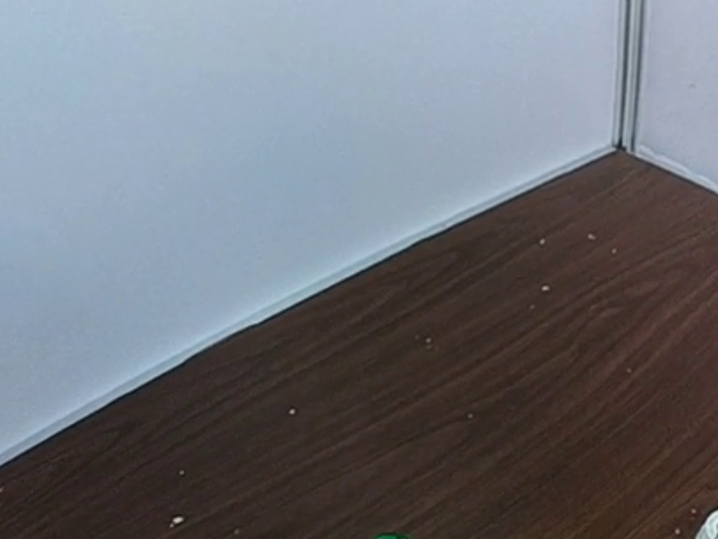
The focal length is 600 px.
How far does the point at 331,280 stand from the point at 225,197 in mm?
158

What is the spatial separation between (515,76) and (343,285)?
0.335m

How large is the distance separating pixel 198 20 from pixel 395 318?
340mm

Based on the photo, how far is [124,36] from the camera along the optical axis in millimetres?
460

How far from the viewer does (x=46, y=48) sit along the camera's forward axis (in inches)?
16.90

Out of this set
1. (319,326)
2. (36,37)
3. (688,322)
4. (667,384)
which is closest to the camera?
(36,37)

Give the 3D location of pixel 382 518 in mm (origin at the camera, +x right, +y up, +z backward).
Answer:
(15, -182, -410)

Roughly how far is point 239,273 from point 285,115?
168 millimetres

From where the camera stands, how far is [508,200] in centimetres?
74.1

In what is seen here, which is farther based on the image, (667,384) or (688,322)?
(688,322)

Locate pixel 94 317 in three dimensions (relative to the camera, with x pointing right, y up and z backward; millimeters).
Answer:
(-261, -42, -548)

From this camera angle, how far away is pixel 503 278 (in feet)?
2.018

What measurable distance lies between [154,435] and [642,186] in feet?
2.169

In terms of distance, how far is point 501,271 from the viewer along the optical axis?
0.623m

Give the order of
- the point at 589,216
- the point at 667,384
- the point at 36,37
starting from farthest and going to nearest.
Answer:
the point at 589,216 → the point at 667,384 → the point at 36,37

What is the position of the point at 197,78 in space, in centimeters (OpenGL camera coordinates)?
(-14.8, 17.2, -51.0)

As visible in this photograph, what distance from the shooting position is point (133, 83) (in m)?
0.482

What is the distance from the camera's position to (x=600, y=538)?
0.360 m

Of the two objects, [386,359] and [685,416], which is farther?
[386,359]

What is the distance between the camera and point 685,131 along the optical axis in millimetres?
758

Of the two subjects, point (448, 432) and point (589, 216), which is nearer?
point (448, 432)

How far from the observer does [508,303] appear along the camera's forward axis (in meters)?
0.581

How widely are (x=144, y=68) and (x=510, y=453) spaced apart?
44.4cm
